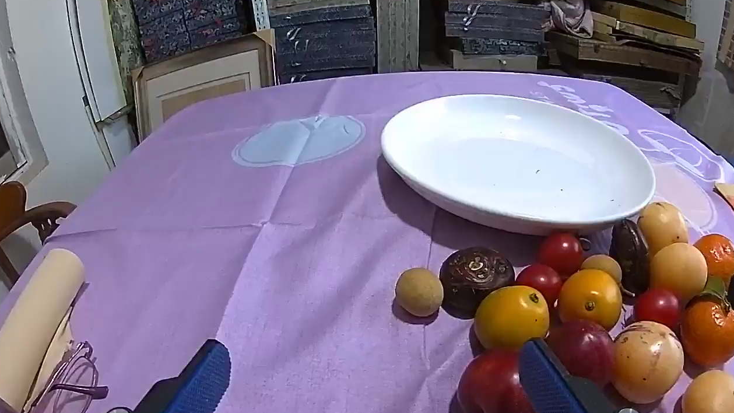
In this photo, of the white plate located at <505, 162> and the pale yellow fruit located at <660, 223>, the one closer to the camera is the pale yellow fruit.
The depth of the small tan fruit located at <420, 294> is 19 cm.
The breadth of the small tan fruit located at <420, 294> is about 3 cm.
